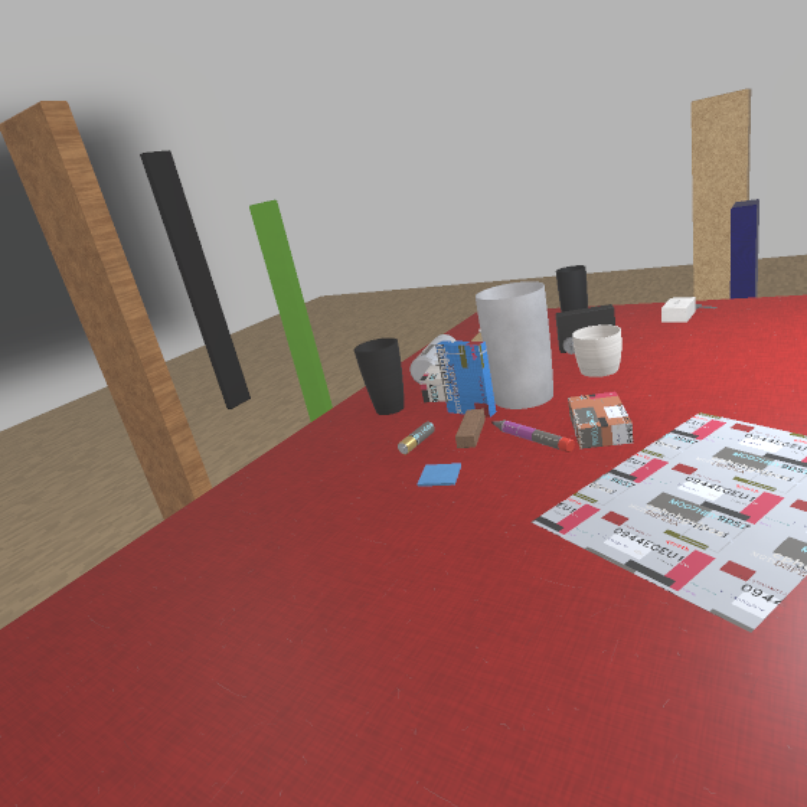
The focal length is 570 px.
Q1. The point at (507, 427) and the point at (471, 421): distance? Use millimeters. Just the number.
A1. 52

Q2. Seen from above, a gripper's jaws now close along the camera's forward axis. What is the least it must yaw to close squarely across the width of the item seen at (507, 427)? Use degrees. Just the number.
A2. 54

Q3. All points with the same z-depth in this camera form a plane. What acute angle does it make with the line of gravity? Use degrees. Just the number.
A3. 21

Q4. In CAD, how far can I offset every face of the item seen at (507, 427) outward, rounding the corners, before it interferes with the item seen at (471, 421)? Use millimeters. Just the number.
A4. 13

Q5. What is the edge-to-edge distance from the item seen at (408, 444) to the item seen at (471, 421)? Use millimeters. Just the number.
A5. 41

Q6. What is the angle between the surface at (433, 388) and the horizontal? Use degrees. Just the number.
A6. 90

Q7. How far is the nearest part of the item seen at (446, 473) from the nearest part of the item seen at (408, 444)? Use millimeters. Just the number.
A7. 47

